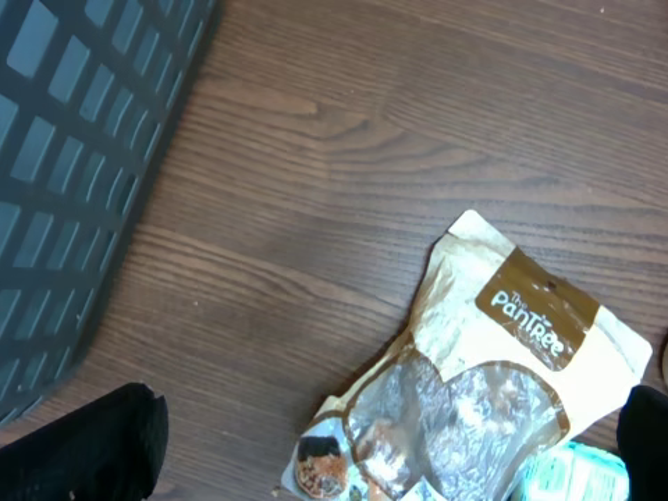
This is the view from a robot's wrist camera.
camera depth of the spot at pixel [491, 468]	26.8 centimetres
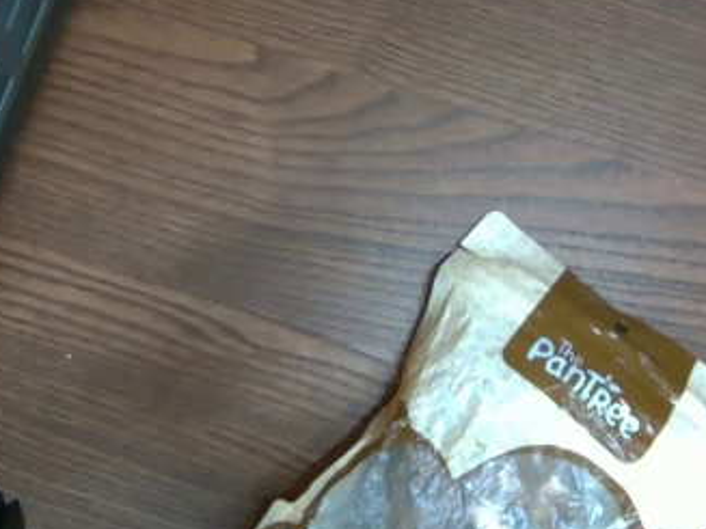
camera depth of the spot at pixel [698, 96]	34.3 centimetres
